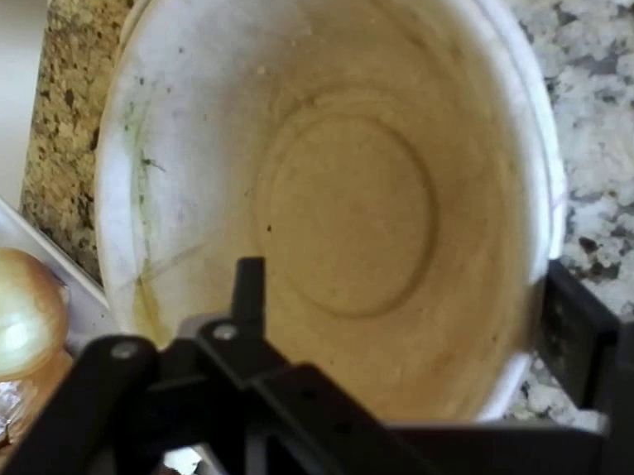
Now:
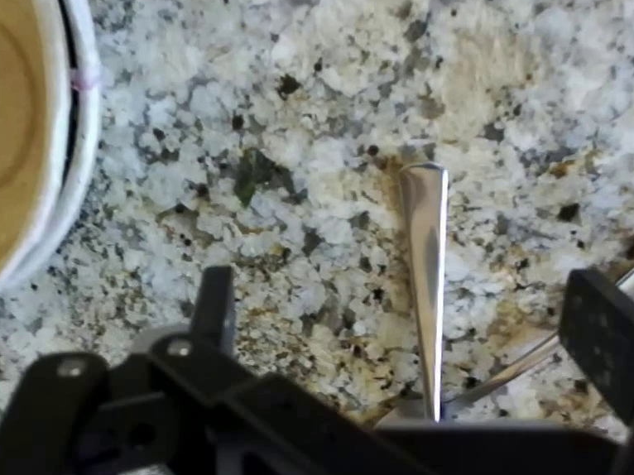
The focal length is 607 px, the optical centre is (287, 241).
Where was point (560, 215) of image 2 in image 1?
out of view
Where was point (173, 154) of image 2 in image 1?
[609, 270]
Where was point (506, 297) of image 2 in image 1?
out of view
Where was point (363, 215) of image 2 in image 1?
out of view
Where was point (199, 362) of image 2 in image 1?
on the gripper
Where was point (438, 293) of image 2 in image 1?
out of view
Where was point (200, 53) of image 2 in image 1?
out of view
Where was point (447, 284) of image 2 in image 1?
out of view
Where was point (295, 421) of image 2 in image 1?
on the gripper
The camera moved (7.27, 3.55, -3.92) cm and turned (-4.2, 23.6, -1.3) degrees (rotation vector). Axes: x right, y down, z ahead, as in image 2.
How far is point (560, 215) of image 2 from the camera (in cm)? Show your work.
Same point in image 1: out of view, so can't triangulate
Depth by eye ≈ 24.7 cm
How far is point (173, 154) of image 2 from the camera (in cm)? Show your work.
Same point in image 1: (609, 270)
Lens distortion: small
Corrected for the turn = (609, 270) rotated by (4.2, -23.6, 1.3) degrees = (333, 228)
Disparity in x = 333 − 173 = 160 px
Pixels from centre = 333 − 287 = 46 px
Depth = (focal length × move right − pixels from centre × move ahead) ÷ disparity = (607 × 7.27 − 46 × (-3.92)) ÷ 160 = (4412.89 − (-180.32)) ÷ 160 = 4593.21 ÷ 160 = 28.7 cm
